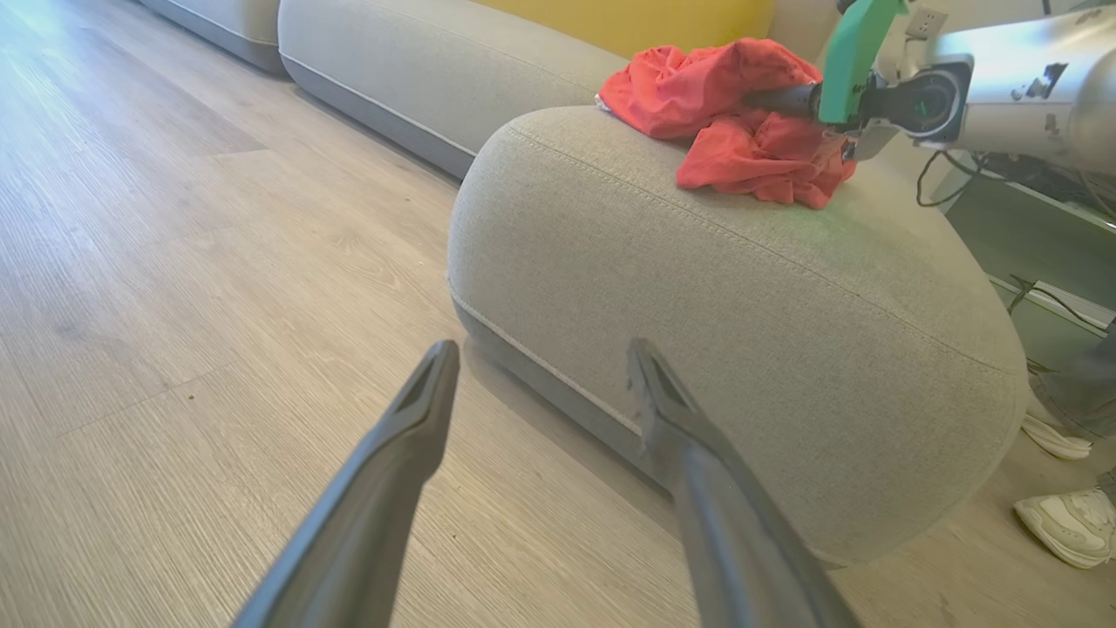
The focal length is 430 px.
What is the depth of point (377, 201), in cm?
96.1
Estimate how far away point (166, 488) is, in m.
0.391
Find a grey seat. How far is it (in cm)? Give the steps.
Position in the image: (740, 304)
Edges: (465, 180), (1014, 438)
Size in the image = √((1014 − 465)² + (438 − 180)²) = 607 px
Physical size ≈ 55.7 cm
Distance = focal length × physical size ÷ size in the image = 430 × 55.7 ÷ 607 = 39.5 cm
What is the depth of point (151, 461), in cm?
40.6
